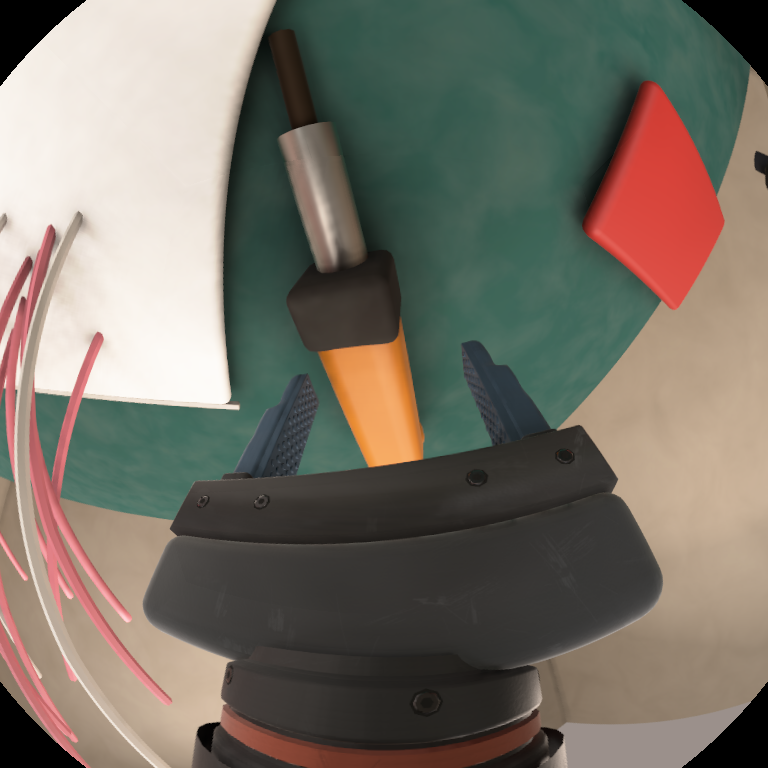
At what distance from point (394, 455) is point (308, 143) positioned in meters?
0.19

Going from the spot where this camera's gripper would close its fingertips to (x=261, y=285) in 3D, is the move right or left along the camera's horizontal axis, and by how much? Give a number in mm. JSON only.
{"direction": "left", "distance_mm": 72}

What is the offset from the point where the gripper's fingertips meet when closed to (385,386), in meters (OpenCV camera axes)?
(0.000, 0.007, 0.002)

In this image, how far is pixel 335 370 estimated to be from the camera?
0.491ft

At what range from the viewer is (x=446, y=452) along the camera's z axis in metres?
0.35

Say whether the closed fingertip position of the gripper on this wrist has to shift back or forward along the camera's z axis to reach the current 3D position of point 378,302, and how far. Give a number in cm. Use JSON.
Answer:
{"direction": "back", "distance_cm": 3.5}

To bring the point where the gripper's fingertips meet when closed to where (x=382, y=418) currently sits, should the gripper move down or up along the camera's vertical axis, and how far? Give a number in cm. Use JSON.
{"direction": "down", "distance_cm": 2.6}

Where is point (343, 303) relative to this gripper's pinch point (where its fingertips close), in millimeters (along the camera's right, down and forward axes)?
(-18, -28, -34)

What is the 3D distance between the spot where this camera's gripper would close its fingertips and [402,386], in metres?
0.01

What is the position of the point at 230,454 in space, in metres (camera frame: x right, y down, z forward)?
(-0.158, 0.073, 0.267)

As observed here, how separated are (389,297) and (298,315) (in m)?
0.04

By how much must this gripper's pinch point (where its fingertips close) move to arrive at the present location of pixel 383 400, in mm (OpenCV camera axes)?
(-1, 14, 9)

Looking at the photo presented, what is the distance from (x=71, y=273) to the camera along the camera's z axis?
8.6cm

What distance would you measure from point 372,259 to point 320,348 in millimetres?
49

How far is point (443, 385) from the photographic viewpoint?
0.830 feet

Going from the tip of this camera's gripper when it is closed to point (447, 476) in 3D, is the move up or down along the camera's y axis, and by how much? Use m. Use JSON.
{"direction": "down", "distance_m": 0.025}

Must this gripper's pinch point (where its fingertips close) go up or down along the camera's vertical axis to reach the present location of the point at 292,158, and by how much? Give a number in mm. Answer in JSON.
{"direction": "up", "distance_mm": 86}

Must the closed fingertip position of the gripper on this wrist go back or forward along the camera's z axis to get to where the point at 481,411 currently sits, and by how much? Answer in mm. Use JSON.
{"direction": "back", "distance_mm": 33}

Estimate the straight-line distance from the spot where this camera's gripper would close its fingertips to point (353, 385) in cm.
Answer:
1.8

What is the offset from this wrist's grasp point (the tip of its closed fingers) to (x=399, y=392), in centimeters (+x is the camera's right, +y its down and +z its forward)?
(0.7, 1.0, 0.9)
